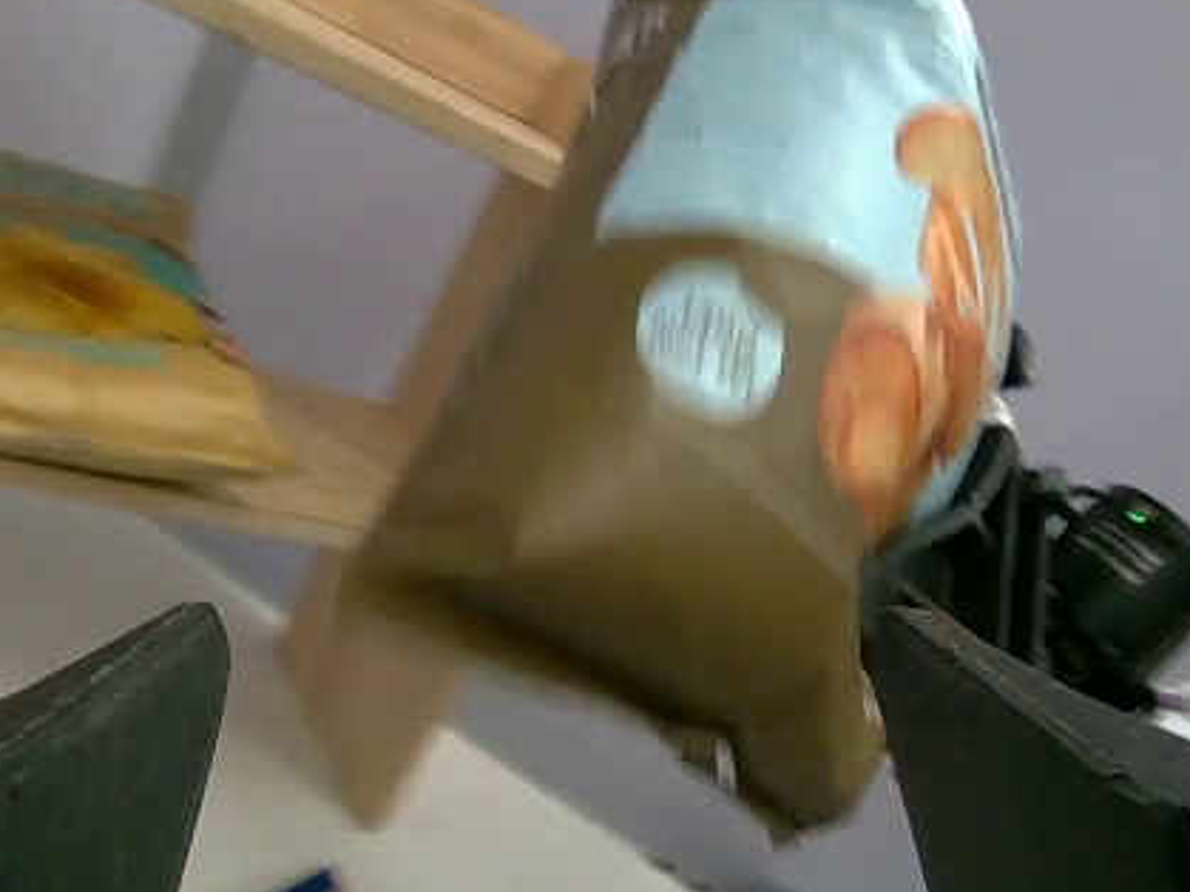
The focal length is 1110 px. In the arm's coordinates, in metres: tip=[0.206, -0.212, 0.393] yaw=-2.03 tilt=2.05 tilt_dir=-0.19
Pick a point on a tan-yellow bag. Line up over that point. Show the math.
Tan-yellow bag: at (4, 319)
Spot straight below the gripper: below the picture
Gap right in the picture ≈ -0.211 m
Gap up in the picture ≈ 0.333 m
Picture right, in the arm's axes = (cos(yaw), sin(yaw)) = (cos(-2.03), sin(-2.03)) = (-0.443, -0.896)
Picture up, in the arm's axes = (-sin(yaw), cos(yaw)) = (0.896, -0.443)
Move = gap right · picture right + gap up · picture up = -0.211 · (-0.443, -0.896) + 0.333 · (0.896, -0.443) = (0.392, 0.042) m
New position = tip + move = (0.206, -0.212) + (0.392, 0.042) = (0.598, -0.170) m
Length of the move = √(0.392² + 0.042²) = 0.394 m
Already lined up (within 0.02 m)? 0.394 ≥ 0.02, so no
